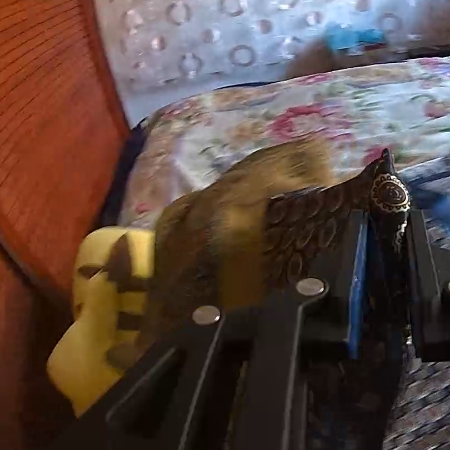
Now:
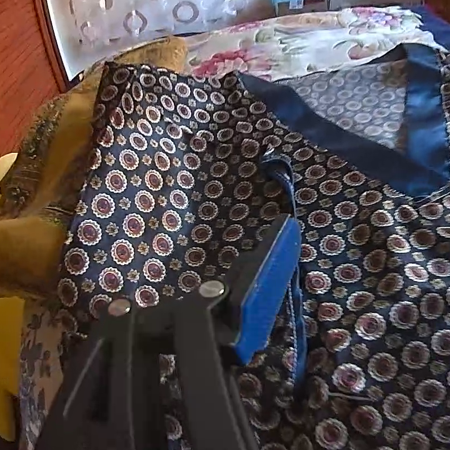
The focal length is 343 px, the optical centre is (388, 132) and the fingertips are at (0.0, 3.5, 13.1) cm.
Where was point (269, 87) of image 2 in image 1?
[423, 194]
